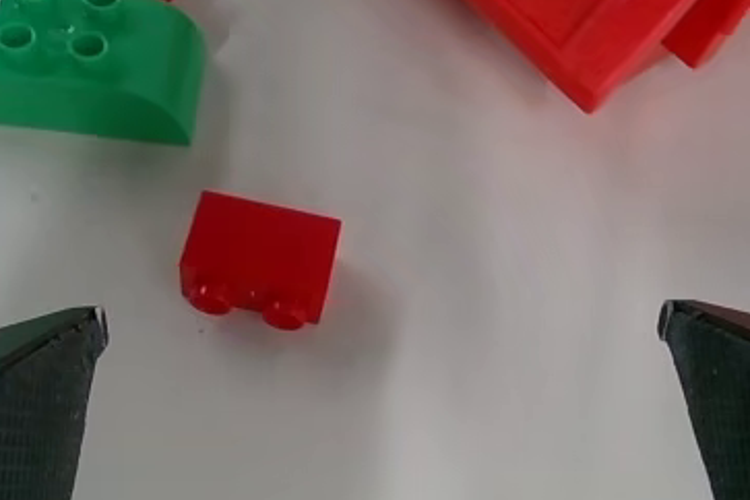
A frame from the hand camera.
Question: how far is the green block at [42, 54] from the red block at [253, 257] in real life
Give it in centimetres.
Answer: Roughly 7.0 cm.

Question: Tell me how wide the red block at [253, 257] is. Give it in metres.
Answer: Roughly 0.032 m.

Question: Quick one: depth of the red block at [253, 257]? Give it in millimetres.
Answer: Roughly 175 mm.

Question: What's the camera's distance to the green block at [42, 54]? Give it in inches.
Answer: Roughly 7.4 in.

